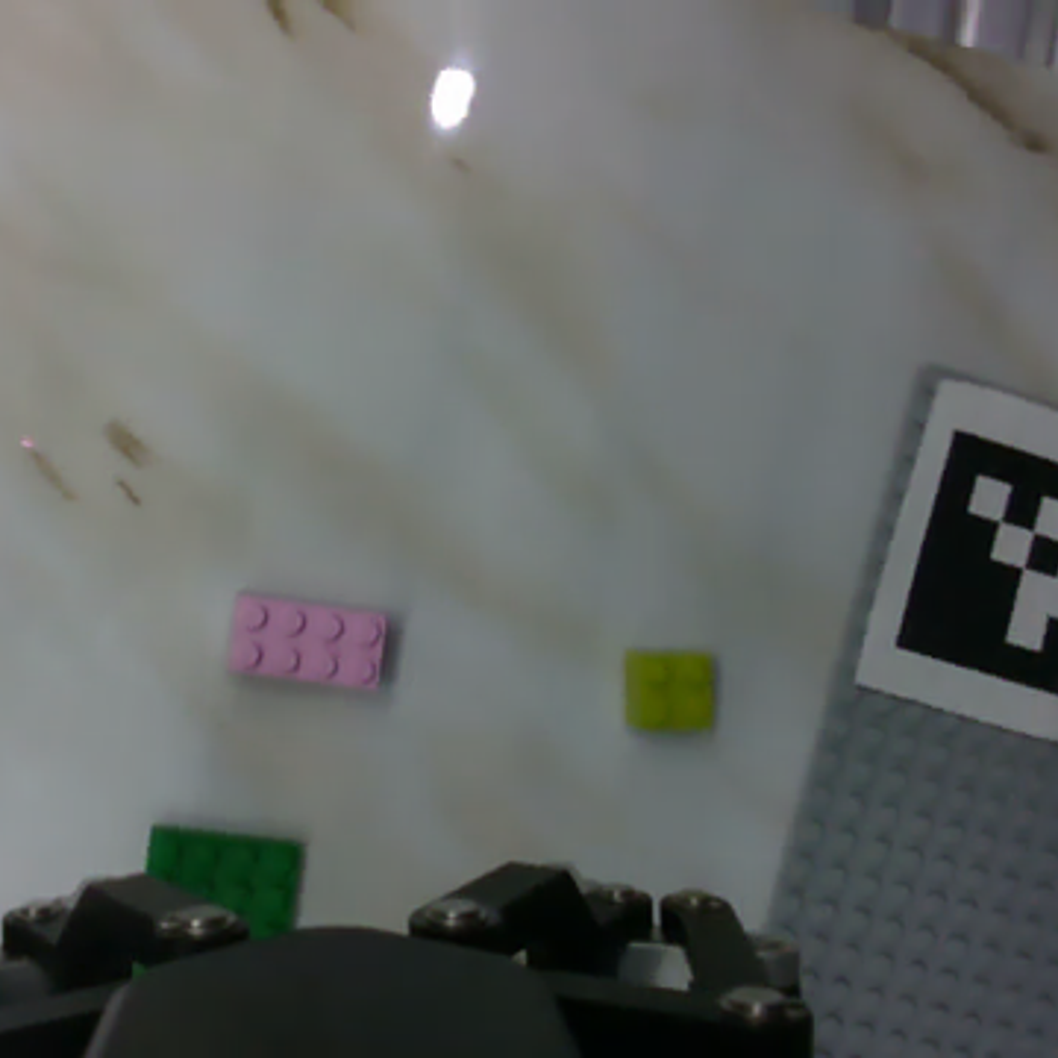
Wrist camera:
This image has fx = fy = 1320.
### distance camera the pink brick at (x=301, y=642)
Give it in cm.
Its depth is about 27.6 cm.

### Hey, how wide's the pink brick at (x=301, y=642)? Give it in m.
Around 0.016 m across.

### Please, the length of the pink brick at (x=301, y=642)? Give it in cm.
I make the pink brick at (x=301, y=642) about 3.1 cm.

